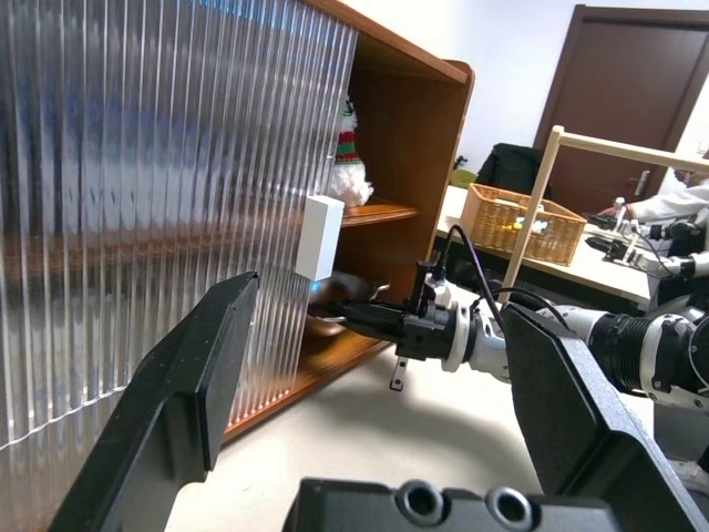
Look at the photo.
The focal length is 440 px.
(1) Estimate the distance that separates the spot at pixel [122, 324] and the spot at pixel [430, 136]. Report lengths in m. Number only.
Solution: 0.37
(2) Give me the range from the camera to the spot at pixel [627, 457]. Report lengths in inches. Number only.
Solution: 3
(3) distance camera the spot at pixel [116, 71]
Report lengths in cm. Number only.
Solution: 18
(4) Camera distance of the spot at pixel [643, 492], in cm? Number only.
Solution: 7
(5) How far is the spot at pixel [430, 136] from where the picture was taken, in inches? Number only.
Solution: 19
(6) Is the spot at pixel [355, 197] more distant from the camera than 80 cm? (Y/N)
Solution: N.
